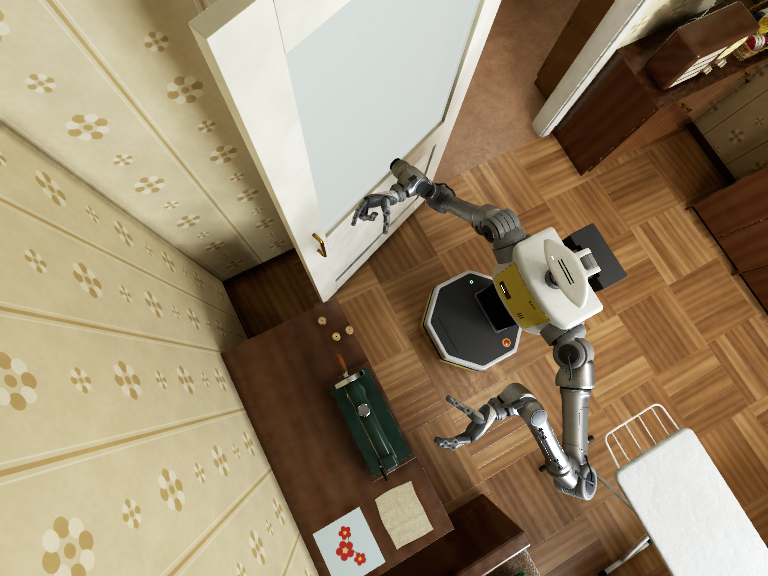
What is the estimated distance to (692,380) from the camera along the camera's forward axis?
255.2cm

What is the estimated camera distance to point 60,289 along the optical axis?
2.755ft

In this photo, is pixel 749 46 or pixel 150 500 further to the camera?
pixel 749 46

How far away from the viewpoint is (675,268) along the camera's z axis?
2.710 meters

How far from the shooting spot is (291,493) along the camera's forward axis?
5.196ft

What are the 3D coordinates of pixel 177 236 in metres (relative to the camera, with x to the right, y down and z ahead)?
(-0.878, -0.219, 1.734)

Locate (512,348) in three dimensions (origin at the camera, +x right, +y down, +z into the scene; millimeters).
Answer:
(713, 336, 2263)

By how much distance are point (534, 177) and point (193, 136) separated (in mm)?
2248

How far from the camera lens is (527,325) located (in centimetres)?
144.7

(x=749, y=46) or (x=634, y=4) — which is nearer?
(x=634, y=4)

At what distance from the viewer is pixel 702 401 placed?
2.527m

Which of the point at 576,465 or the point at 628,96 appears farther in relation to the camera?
the point at 628,96

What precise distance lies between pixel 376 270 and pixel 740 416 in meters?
2.427

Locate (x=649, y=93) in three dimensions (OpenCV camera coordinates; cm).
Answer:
(137.3, -100.6, 210.9)

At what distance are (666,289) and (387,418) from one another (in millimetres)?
2180

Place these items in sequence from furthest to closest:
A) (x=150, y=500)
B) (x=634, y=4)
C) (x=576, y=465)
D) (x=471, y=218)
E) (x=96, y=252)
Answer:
(x=634, y=4), (x=471, y=218), (x=576, y=465), (x=96, y=252), (x=150, y=500)

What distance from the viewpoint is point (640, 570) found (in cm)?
229.5

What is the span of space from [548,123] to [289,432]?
2.477m

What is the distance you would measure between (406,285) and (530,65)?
1911mm

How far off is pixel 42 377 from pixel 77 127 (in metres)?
0.692

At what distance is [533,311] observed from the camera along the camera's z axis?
4.398ft

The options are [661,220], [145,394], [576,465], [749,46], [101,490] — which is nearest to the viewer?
[101,490]

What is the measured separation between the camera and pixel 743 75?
2323 mm
